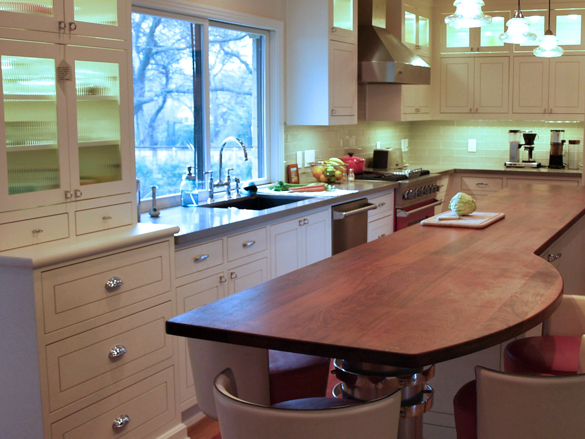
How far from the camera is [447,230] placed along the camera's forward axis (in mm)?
3518

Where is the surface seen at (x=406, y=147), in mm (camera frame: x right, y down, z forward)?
(1153, -728, 7684)

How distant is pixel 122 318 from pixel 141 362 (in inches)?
9.2

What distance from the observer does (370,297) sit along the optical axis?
2270 mm

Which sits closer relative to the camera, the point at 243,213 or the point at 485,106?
the point at 243,213

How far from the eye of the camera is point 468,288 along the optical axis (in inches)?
92.8

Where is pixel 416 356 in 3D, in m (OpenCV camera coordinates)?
(0.28, 0.31, 1.72)

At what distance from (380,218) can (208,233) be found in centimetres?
222

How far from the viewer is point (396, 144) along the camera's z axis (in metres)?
7.41

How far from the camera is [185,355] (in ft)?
11.3

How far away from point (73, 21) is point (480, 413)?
6.67 ft

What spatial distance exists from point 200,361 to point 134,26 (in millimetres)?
2568

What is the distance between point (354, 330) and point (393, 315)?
7.1 inches

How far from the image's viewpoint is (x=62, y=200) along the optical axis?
2.90 metres

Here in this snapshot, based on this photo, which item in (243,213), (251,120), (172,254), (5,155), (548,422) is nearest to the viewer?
(548,422)

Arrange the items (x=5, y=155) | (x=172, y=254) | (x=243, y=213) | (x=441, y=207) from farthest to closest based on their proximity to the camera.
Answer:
(x=441, y=207) → (x=243, y=213) → (x=172, y=254) → (x=5, y=155)

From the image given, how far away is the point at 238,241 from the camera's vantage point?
390cm

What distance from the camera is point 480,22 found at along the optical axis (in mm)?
3376

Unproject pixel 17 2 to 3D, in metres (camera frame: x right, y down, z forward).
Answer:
(-0.92, -0.73, 2.72)

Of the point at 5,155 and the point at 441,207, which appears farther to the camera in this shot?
the point at 441,207

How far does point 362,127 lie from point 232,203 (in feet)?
7.67

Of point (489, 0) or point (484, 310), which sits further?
point (489, 0)

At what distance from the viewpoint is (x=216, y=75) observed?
4.92 metres
